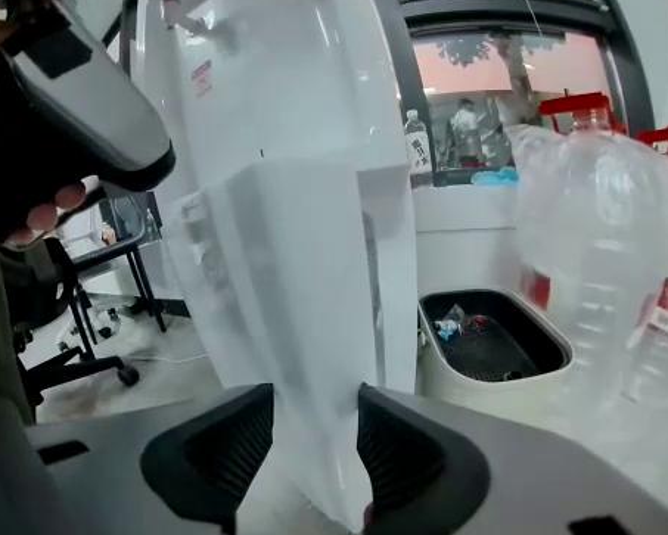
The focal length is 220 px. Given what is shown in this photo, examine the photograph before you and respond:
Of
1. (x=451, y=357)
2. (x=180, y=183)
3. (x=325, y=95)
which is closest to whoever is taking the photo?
(x=325, y=95)

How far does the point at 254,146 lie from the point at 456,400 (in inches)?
13.77

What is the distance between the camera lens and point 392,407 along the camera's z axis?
2.87 inches

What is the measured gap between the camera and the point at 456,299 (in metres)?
0.40

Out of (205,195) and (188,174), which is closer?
(205,195)

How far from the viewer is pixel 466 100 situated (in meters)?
0.65

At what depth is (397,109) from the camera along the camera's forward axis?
0.14 m

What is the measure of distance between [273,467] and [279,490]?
0.130 feet

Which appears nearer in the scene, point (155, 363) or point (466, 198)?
point (466, 198)

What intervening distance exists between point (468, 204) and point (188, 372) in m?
0.85

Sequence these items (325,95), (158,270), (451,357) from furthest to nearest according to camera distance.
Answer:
(158,270)
(451,357)
(325,95)

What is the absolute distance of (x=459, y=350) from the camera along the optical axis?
321 mm

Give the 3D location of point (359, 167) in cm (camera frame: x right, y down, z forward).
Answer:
(1.9, -7.5, 16.0)

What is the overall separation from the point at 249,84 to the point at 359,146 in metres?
0.15

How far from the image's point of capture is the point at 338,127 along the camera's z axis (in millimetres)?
168

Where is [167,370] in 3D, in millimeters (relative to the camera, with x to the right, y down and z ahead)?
(-517, 318, 546)

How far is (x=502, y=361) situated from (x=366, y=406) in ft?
1.04

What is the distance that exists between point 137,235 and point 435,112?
3.968ft

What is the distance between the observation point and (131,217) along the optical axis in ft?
2.40

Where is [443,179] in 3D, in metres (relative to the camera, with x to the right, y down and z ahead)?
(0.363, -0.295, 0.688)

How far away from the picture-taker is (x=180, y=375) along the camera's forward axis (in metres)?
0.53

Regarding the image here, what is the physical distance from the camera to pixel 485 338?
1.092 ft

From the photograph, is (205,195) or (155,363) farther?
(155,363)
